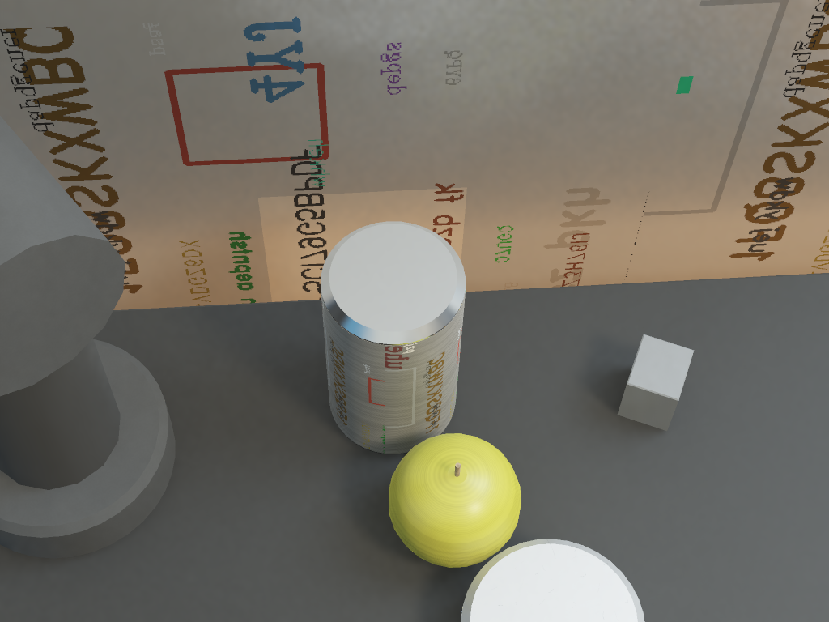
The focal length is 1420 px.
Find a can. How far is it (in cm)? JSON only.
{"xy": [393, 334], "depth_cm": 62.6}
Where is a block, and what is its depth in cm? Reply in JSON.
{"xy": [655, 382], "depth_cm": 71.3}
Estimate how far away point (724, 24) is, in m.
0.672
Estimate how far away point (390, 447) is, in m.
0.717
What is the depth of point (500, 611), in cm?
65.0
